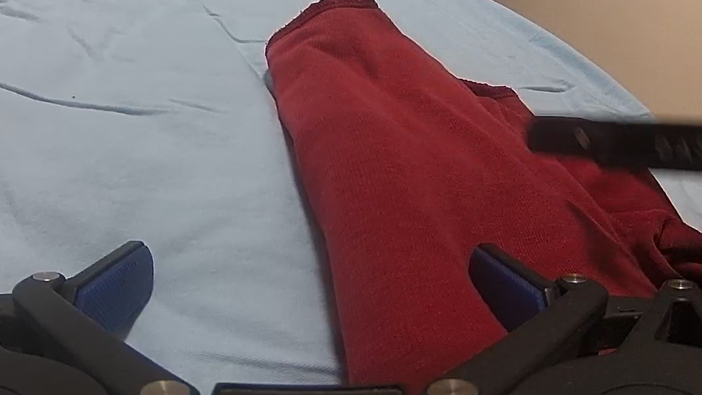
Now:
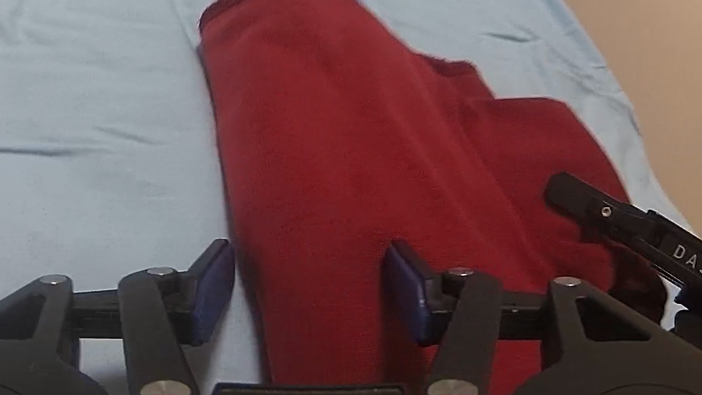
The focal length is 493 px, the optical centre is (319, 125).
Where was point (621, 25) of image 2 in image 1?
[671, 105]
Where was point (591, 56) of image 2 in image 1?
[632, 104]
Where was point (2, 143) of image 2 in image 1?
[90, 101]
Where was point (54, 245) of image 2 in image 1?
[127, 156]
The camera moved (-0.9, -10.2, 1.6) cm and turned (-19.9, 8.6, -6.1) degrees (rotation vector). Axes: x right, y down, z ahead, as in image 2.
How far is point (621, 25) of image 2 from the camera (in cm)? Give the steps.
In image 1: (671, 105)
Lens distortion: too large to triangulate
Depth ≈ 141.8 cm
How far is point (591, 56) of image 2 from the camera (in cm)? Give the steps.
In image 1: (632, 104)
Lens distortion: too large to triangulate
Depth ≈ 58.9 cm
